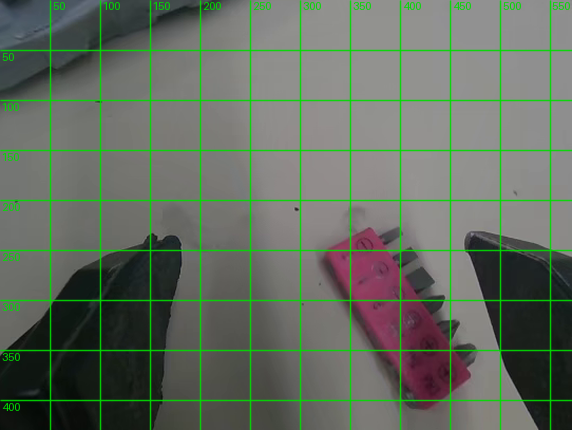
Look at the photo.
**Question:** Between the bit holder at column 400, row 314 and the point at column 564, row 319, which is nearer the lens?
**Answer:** The point at column 564, row 319

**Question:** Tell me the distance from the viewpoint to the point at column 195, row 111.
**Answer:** ~13.4 centimetres

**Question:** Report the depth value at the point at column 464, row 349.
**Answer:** ~10.8 centimetres

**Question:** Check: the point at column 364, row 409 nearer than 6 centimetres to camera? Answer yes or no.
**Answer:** No

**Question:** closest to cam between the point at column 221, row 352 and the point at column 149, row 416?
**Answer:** The point at column 149, row 416

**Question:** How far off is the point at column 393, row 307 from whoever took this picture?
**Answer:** ~10.7 centimetres

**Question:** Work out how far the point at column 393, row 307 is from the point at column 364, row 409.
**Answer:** ~2.6 centimetres

